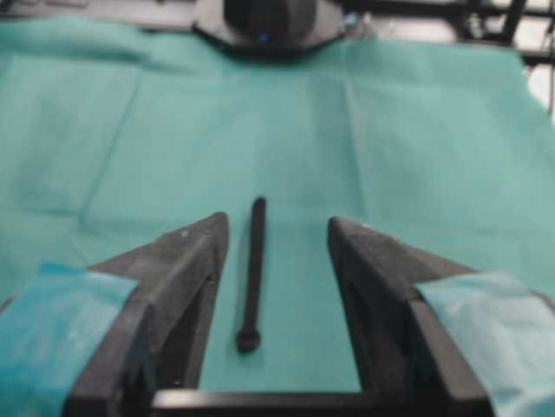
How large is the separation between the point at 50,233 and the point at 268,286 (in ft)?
0.51

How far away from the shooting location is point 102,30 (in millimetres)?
620

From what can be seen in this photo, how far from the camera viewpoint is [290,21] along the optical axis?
2.128 ft

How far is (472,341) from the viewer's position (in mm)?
73

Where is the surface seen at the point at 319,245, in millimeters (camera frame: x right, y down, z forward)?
(36, 29, 390)

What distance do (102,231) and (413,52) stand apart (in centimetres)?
43.6

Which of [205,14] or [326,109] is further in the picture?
[205,14]

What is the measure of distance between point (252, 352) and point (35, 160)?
0.817ft

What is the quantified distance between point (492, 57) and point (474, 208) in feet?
0.99

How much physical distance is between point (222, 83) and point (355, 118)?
0.463 ft

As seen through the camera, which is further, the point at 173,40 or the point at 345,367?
the point at 173,40

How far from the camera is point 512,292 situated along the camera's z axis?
0.268 ft

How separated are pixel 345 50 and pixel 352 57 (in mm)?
18

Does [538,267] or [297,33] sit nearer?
[538,267]

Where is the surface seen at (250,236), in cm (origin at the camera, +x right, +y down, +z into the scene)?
(-1.3, 2.3, 39.4)

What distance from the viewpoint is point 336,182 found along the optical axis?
1.470 feet

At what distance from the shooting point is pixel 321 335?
1.090ft

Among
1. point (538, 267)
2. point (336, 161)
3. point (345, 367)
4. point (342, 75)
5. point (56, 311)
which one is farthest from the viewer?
point (342, 75)

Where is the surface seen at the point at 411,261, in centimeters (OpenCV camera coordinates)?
(2.6, 1.1, 10.2)

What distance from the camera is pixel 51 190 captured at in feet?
1.37

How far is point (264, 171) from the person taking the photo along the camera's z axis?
454 millimetres

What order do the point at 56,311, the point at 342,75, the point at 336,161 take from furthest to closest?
the point at 342,75 → the point at 336,161 → the point at 56,311

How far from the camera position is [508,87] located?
603mm
